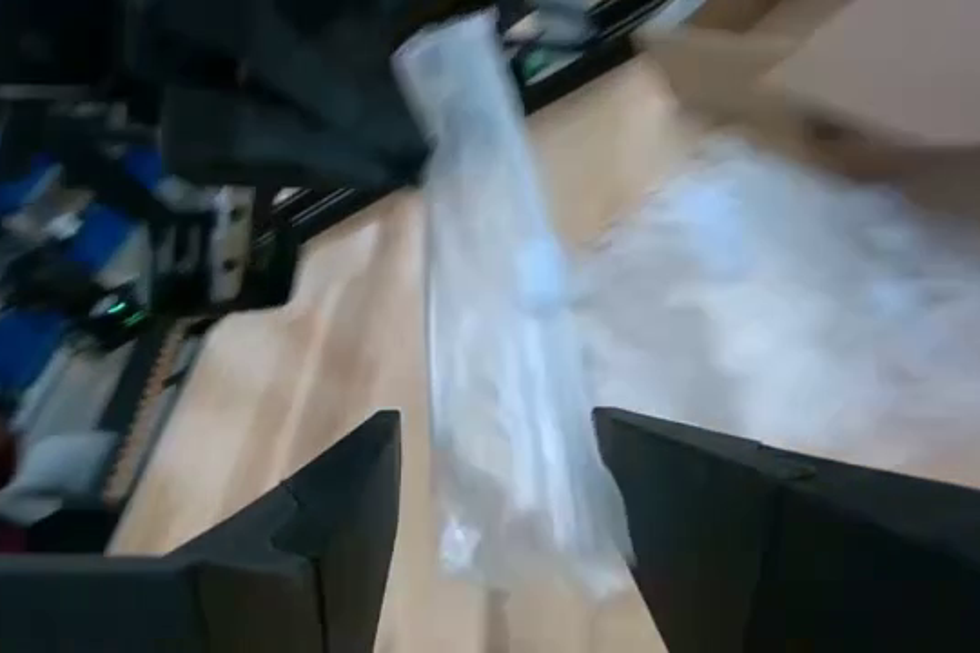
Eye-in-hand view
Checking alignment with the cardboard box @ [875, 78]: does the arm go left or right? Right
Which one, up or down in the camera frame, makes the tool point straight at the cardboard box @ [875, 78]? Up
How far must the jaws travel forward to reach the level of the cardboard box @ [875, 78]? 12.8 cm
